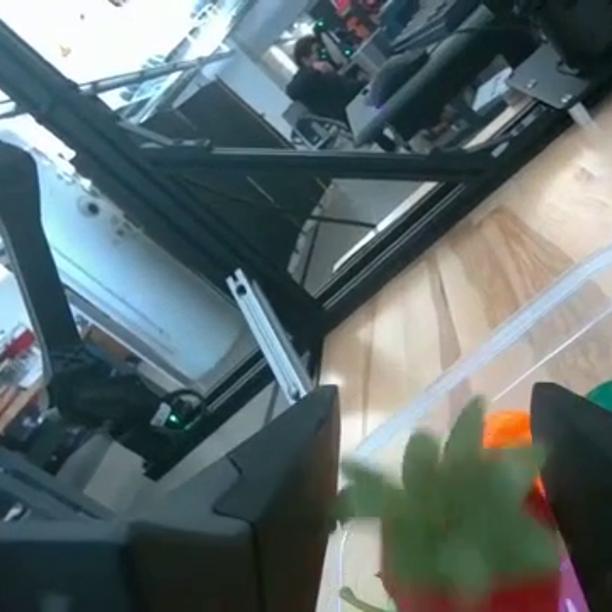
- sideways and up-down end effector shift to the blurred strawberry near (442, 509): Right: 0 millimeters / down: 13 millimeters.
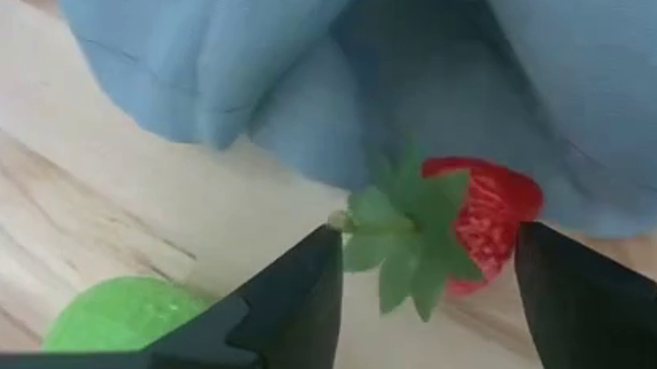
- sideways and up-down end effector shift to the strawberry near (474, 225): Right: 10 millimeters / up: 1 millimeter.
